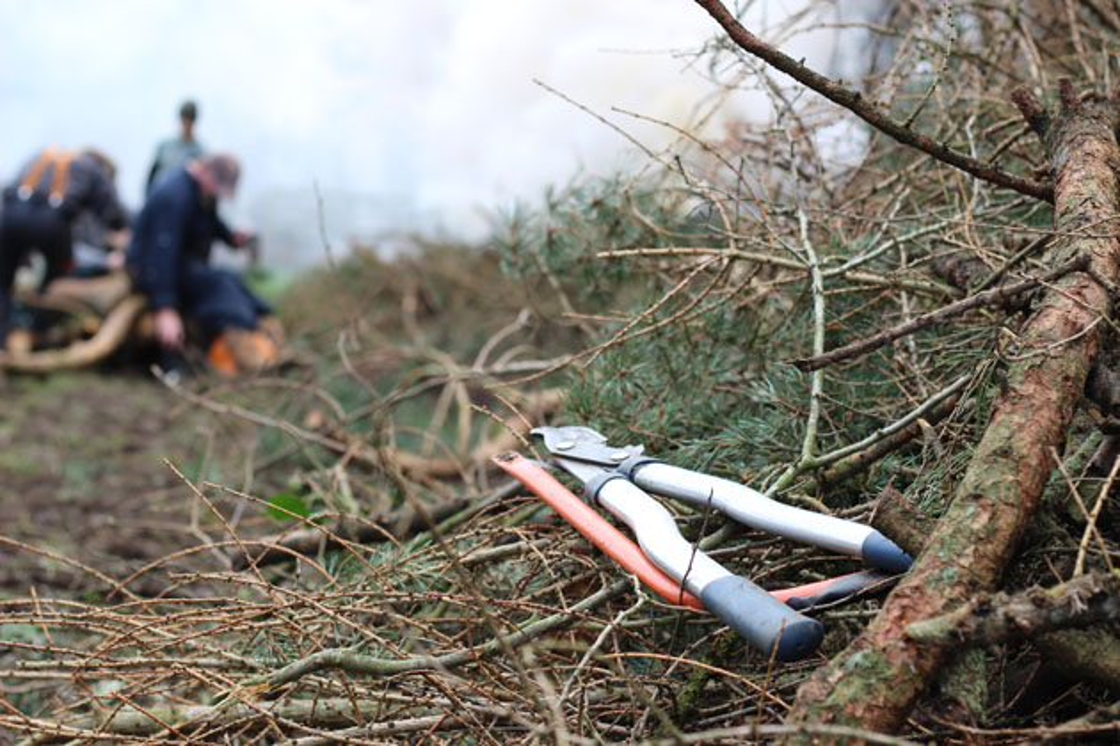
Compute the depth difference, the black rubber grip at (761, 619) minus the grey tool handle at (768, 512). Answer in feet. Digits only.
-0.6
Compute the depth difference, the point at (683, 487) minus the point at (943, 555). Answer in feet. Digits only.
1.0
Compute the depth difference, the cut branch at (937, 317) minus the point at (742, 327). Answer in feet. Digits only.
-2.0
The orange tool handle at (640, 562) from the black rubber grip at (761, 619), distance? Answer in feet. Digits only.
0.7
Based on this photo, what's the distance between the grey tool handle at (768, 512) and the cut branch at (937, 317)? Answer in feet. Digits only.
0.8
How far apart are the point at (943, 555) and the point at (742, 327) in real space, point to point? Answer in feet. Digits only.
2.5
